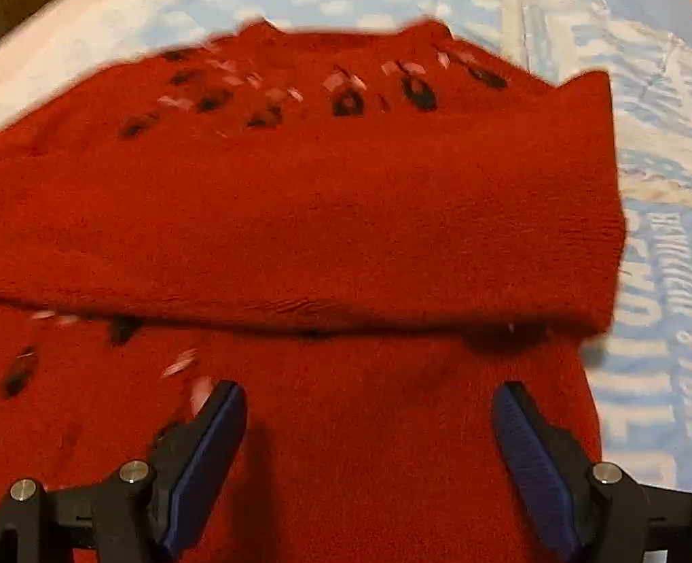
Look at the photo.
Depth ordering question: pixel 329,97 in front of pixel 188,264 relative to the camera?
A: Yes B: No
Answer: B
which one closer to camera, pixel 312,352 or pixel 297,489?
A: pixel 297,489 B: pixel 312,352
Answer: A
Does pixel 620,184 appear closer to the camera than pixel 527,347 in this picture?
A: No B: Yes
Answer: A
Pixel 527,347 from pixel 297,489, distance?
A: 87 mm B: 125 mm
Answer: A
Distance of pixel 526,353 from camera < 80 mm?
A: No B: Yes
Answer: A
